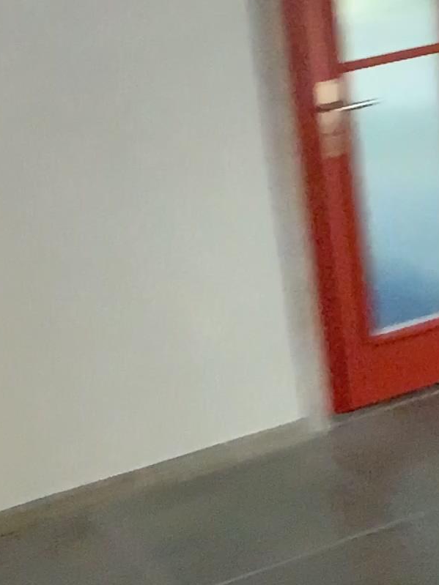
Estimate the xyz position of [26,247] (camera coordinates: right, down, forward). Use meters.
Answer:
(-0.54, -0.12, 3.22)

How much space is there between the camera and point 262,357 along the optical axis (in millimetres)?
3619

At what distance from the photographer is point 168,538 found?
3150 millimetres

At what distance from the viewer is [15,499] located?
3334 millimetres

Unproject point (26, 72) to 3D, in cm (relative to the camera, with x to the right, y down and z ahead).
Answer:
(-52, -59, 313)

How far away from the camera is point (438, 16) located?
12.2ft

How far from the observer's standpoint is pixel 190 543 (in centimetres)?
310

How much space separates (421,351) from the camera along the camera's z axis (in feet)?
13.0

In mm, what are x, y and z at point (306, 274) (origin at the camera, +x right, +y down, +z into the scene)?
(270, -54, 3644)

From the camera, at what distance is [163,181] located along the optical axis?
3.36 meters

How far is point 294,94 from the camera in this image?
11.3 feet

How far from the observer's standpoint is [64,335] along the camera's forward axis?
3.32m
